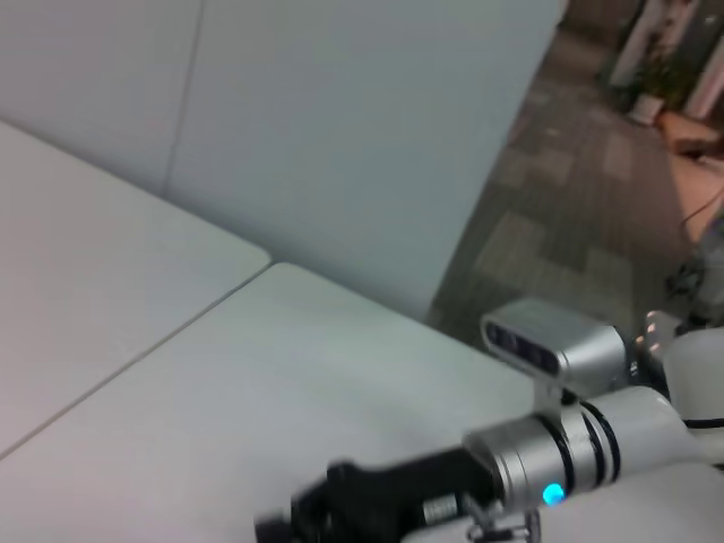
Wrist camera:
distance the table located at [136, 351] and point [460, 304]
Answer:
1848mm
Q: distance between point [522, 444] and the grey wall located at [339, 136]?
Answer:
506mm
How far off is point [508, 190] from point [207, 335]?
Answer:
3147mm
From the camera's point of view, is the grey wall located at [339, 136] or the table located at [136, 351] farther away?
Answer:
The grey wall
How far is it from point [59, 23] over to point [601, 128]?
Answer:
5409mm
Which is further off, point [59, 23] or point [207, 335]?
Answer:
Point [59, 23]
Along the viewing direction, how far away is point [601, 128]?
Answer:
5664mm
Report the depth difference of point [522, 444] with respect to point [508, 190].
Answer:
-3234mm
